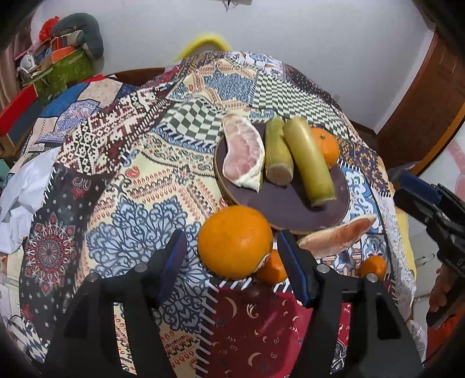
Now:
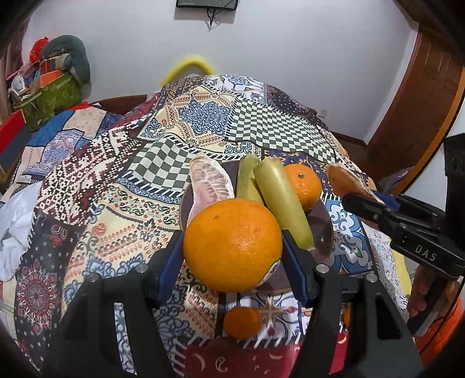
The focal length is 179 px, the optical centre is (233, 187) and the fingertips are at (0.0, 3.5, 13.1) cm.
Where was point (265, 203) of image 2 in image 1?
[293, 156]
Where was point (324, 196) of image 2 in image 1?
[340, 162]
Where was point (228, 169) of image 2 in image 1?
[257, 127]
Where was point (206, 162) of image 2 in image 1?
[238, 119]
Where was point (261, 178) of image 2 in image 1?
[290, 134]
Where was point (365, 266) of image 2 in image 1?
[376, 229]
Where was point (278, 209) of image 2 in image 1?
[305, 160]
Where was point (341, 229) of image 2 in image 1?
[355, 193]
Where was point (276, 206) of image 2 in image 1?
[303, 158]
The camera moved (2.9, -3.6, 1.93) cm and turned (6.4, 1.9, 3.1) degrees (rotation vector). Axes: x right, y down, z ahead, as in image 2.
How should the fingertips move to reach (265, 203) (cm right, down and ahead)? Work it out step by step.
Same point in image 1: (293, 156)
Lens distortion: too large to triangulate
Estimated depth ≈ 19.2 cm
Right of the camera ≈ 3.6 cm
Down from the camera ≈ 1.7 cm
Offset = (right, down, depth) - fingertips = (3.6, 1.7, 19.2) - (0.0, 3.5, 13.1) = (3.6, -1.8, 6.1) cm
Between the fingers? no
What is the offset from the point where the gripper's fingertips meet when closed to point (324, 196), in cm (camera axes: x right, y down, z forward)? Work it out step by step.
Same point in image 1: (340, 162)
Lens distortion: too large to triangulate
Estimated depth ≈ 26.3 cm
Right of the camera ≈ 14.8 cm
Down from the camera ≈ 1.4 cm
Offset = (right, down, depth) - fingertips = (14.8, 1.4, 26.3) - (0.0, 3.5, 13.1) = (14.8, -2.1, 13.2) cm
Between the fingers? no
